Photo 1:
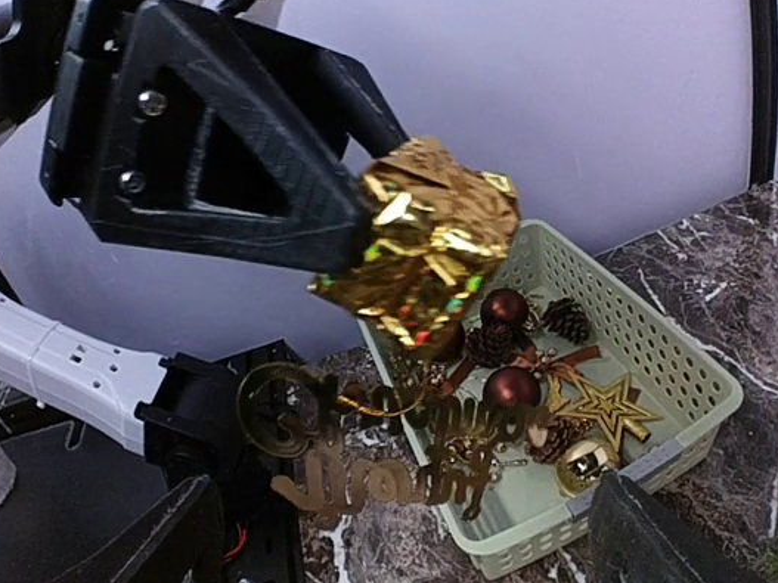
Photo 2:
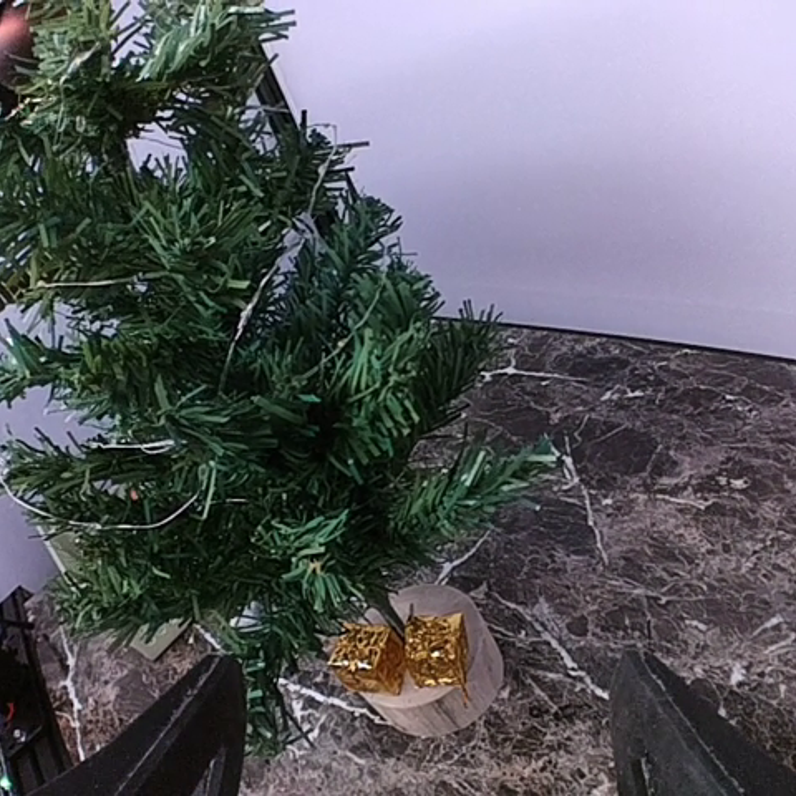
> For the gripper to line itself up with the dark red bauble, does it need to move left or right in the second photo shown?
Left.
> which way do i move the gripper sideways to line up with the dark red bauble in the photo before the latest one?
Right.
